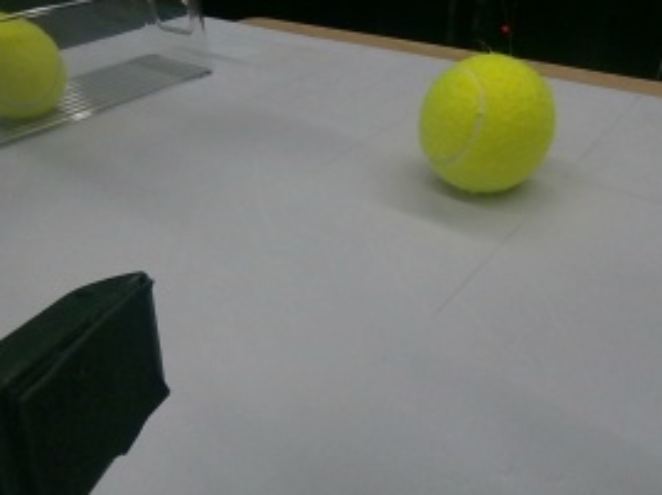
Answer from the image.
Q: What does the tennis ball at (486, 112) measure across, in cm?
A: 6.2 centimeters
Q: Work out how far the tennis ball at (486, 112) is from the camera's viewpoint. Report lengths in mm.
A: 235 millimeters
